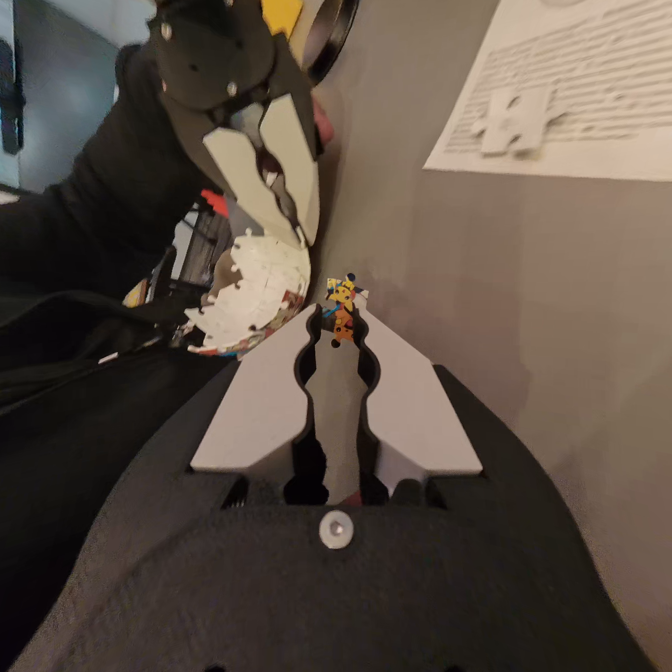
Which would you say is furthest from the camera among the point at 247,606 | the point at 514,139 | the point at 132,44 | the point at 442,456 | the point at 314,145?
the point at 132,44

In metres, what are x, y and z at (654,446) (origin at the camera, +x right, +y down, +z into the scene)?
(0.088, 0.030, 0.078)

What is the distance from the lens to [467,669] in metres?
0.04

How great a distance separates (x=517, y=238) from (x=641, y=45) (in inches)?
2.63

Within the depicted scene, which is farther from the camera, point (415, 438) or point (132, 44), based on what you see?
point (132, 44)

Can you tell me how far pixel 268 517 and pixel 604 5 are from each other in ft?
0.65

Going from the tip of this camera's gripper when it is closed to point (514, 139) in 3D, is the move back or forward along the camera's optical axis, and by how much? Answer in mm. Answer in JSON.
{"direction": "back", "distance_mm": 29}

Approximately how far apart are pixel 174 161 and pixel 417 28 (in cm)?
25.0

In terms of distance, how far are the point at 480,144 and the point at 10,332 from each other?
0.38 metres

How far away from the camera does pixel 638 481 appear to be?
0.08 meters

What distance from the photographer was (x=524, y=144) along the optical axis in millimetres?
117

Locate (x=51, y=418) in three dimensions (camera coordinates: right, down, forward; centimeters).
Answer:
(-22.7, 6.6, 22.5)

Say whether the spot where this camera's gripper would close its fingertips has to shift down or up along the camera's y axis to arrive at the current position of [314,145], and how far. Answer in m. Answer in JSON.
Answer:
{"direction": "up", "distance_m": 0.114}

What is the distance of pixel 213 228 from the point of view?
379.7 cm

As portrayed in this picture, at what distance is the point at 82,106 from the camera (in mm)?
2615

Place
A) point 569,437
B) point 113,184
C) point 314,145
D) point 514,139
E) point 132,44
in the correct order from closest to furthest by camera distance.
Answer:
1. point 569,437
2. point 514,139
3. point 314,145
4. point 132,44
5. point 113,184

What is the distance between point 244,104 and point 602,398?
24.8 cm

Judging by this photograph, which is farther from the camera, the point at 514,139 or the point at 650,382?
the point at 514,139

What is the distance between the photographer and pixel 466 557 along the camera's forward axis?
0.152 ft

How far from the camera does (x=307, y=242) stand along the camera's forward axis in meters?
0.22

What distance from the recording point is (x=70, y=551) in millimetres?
213

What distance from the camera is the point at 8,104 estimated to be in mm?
2466

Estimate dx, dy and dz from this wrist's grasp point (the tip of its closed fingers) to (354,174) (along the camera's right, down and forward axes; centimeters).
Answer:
(1.4, -11.0, 6.5)

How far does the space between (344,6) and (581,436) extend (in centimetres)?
38.2

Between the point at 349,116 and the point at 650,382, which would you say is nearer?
the point at 650,382

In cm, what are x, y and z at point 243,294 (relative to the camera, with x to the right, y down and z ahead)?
(-8.9, -4.0, 27.1)

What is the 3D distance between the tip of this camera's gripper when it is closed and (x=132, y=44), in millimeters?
295
